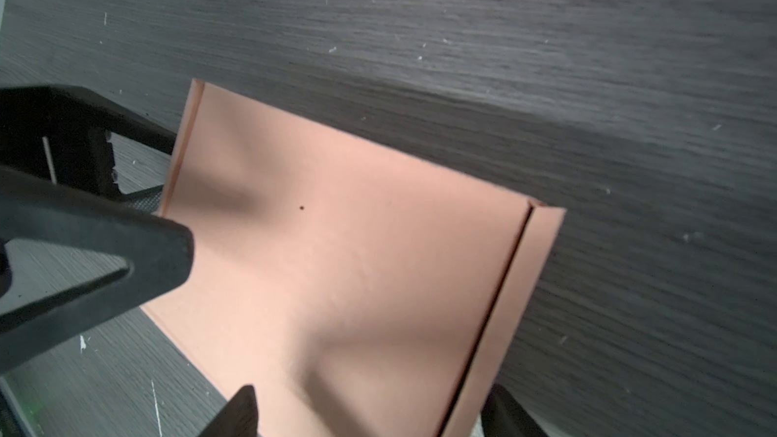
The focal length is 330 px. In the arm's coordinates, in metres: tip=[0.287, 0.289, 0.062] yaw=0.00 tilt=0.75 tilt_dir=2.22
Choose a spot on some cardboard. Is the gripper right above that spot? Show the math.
Cardboard: pixel (352, 299)
Spot straight below the gripper: (369, 400)
Error right in the image ≈ -0.006 m
Error up in the image ≈ 0.027 m
Image right, in the arm's axes = (cos(yaw), sin(yaw)) = (cos(0.00), sin(0.00)) = (1.000, 0.000)
Image up, in the arm's axes = (-sin(yaw), cos(yaw)) = (0.000, 1.000)
Move = error right × image right + error up × image up = -0.006 × (1.000, 0.000) + 0.027 × (0.000, 1.000) = (-0.006, 0.027) m
New position = tip + move = (0.287, 0.289) + (-0.006, 0.027) = (0.281, 0.316) m
Length of the move = √((-0.006)² + 0.027²) = 0.028 m
Lined up (within 0.02 m)? 0.028 ≥ 0.02, so no
